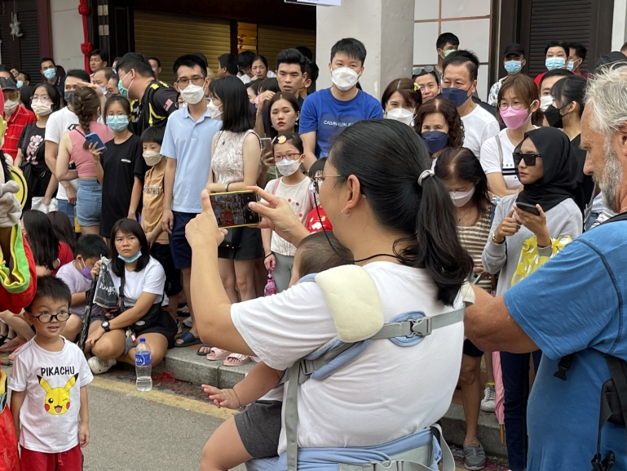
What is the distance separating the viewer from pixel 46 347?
406cm

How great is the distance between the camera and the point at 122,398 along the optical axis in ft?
20.3

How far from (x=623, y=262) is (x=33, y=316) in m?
2.66

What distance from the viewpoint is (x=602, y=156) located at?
7.49ft

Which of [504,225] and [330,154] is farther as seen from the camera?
[504,225]

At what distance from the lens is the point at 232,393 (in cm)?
232

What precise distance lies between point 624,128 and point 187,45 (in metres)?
15.2

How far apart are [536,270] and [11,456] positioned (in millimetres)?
2456

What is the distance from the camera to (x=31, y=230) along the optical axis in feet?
18.0

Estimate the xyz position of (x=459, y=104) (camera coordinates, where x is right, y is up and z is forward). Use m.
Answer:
(0.95, 0.84, 6.57)

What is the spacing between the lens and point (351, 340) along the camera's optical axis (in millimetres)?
1954

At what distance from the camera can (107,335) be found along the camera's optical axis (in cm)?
661

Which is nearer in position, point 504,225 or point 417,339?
point 417,339

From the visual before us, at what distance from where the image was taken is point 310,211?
18.5ft

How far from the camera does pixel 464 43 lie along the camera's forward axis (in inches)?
449

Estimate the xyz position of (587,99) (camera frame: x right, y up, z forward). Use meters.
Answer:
(0.64, 0.31, 2.36)

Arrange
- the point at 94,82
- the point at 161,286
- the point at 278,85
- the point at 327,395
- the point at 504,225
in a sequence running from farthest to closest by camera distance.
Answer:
the point at 94,82 → the point at 278,85 → the point at 161,286 → the point at 504,225 → the point at 327,395

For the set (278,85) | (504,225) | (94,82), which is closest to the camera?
(504,225)

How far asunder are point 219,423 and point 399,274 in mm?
3772

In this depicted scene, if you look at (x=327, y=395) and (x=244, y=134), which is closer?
(x=327, y=395)

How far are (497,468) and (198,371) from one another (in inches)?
90.1

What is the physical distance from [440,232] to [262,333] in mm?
424

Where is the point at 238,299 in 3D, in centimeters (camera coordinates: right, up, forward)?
(-55, -48, 724)
